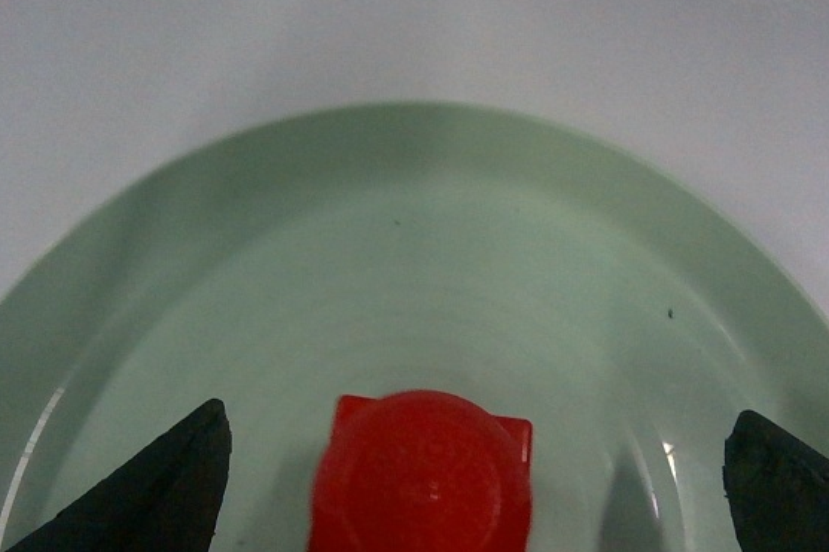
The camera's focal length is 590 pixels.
distance gripper fingertips→the red block? Use cm. 2.1 cm.
Determine how far the end effector tips are from the green plate. Use cm. 5.6 cm.
